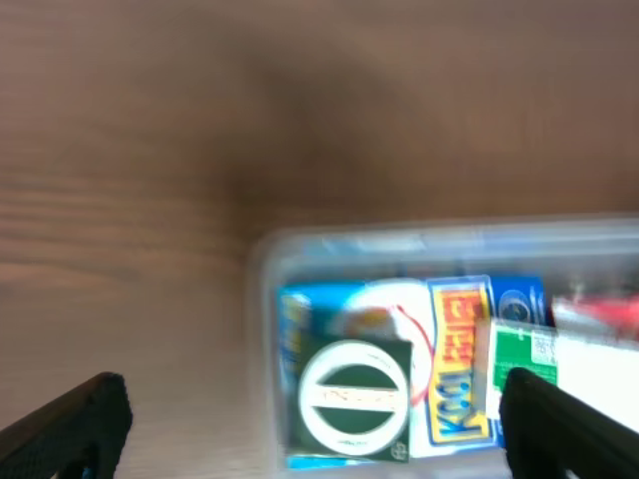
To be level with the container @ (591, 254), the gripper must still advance 8 in.
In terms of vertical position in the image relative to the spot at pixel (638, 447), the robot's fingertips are further up.
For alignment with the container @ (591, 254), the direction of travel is right.
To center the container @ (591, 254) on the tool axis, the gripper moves 9 in to the right and 3 in down.
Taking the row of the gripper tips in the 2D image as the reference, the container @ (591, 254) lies above it.
